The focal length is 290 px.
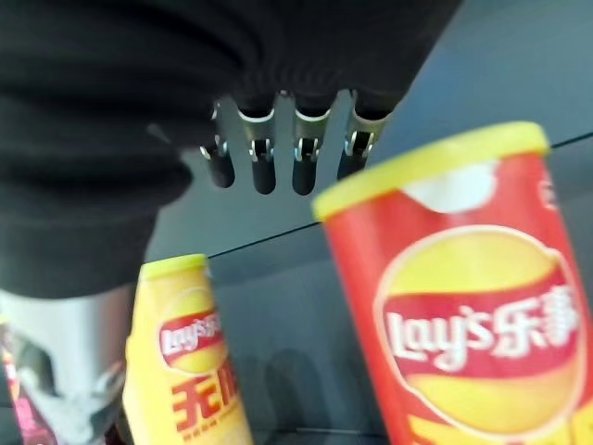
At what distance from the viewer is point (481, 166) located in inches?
3.50

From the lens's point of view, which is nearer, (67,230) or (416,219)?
(67,230)

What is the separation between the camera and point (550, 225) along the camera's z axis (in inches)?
3.60

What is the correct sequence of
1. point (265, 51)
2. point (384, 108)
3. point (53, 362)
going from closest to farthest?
point (265, 51), point (53, 362), point (384, 108)

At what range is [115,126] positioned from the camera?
50 millimetres

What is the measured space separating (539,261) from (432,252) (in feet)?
0.10

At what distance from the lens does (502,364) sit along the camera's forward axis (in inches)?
3.51

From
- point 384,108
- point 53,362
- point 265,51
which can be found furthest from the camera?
point 384,108

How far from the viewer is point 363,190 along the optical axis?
10.2 centimetres

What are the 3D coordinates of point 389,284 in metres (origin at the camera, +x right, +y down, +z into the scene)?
(0.037, 0.016, 0.100)

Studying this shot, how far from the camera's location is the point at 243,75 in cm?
6.0

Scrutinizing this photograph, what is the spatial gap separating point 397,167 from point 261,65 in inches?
2.22

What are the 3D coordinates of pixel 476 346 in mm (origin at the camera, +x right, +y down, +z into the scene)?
(61, 34, 92)

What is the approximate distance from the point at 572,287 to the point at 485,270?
30 millimetres

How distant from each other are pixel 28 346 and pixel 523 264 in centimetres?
14.4

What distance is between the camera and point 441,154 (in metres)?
0.09

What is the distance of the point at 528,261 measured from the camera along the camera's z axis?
8.9cm

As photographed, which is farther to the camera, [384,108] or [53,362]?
[384,108]

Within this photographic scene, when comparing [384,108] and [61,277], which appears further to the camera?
[384,108]

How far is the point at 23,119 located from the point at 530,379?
0.14 metres

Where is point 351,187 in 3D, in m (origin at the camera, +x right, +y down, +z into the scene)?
(0.025, -0.018, 0.105)

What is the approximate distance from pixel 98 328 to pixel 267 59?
80 millimetres

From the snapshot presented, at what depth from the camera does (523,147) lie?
0.295 feet
